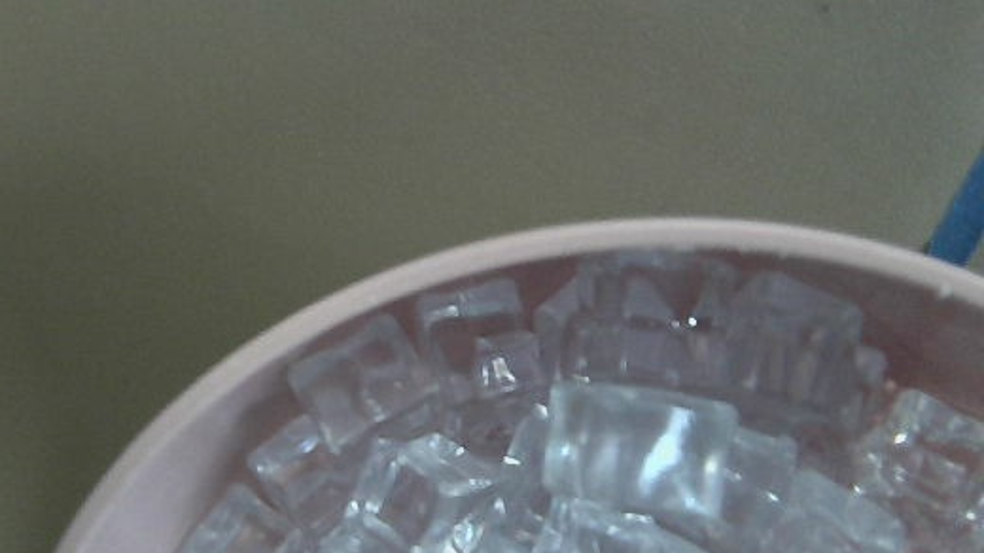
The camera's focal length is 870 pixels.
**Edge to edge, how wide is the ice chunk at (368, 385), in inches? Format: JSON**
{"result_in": 0.9}

